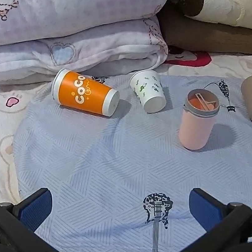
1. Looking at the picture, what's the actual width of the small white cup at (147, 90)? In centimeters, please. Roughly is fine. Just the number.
6
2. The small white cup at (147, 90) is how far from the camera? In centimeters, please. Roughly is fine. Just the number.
47
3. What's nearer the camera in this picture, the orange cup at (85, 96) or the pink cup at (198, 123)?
pink cup
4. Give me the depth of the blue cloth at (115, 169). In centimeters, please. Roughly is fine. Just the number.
41
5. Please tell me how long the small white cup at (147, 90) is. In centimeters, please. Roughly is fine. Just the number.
10
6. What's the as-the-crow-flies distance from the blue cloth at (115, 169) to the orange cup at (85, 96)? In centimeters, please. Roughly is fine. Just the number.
16
